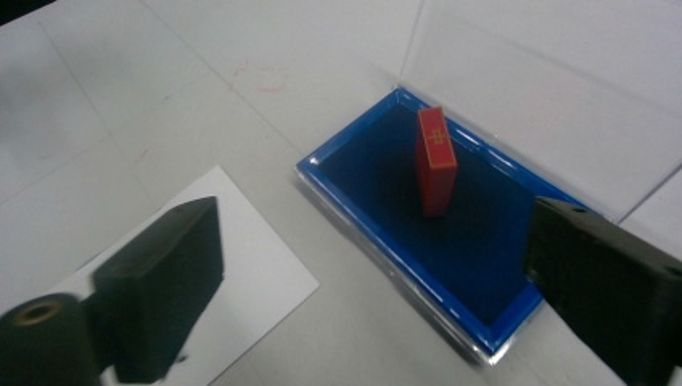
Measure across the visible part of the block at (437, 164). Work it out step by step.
Real span ≈ 4.9 cm
Edges: (437, 108), (437, 214)
Span in pixels = 214 − 108 = 106 px
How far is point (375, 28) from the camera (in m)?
0.28
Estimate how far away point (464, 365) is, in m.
0.15
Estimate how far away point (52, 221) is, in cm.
22.6
